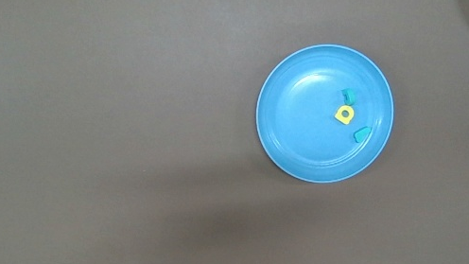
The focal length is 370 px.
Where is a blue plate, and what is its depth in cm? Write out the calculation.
Location: (316, 148)
Opposite edges: (324, 44), (324, 182)
Apparent size = 182 - 44 = 138 px
Real size ≈ 19.7 cm
Depth = focal length * real size / apparent size = 370 * 19.7 / 138 = 52.8 cm
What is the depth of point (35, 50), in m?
0.518
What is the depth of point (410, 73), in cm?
53.7
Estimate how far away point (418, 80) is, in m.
0.540
